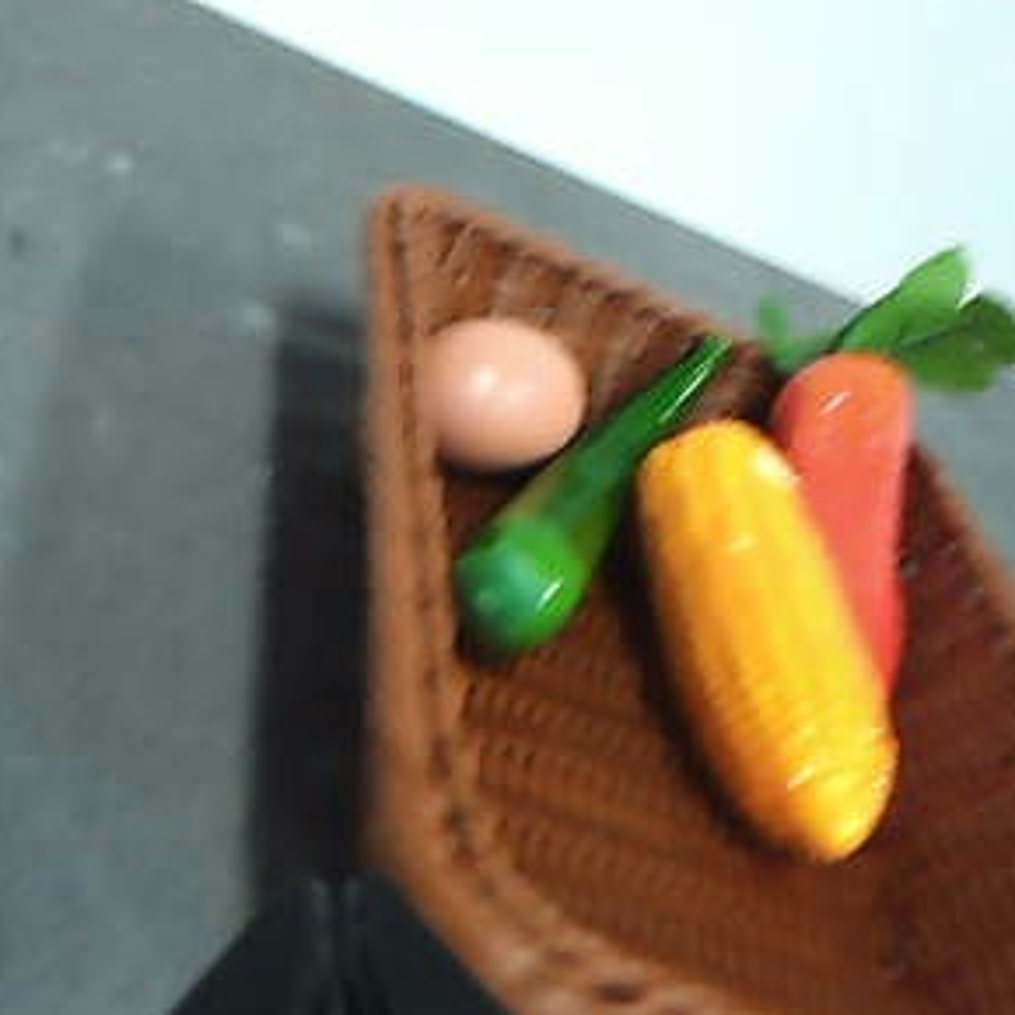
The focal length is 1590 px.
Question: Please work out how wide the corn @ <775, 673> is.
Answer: 1.8 inches.

